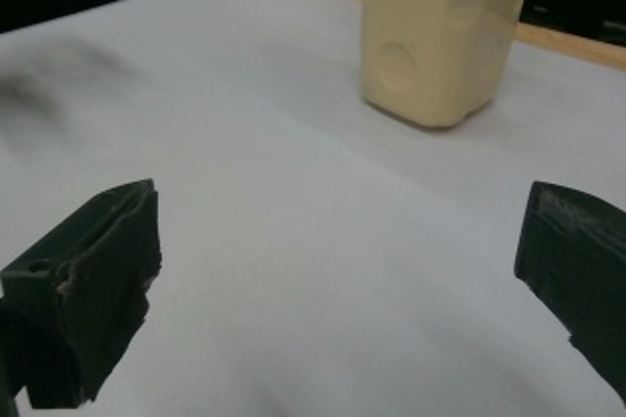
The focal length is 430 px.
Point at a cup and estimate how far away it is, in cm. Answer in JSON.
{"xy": [441, 32], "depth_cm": 24.3}
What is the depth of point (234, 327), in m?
0.19
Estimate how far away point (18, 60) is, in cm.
42.6
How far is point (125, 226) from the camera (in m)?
0.08
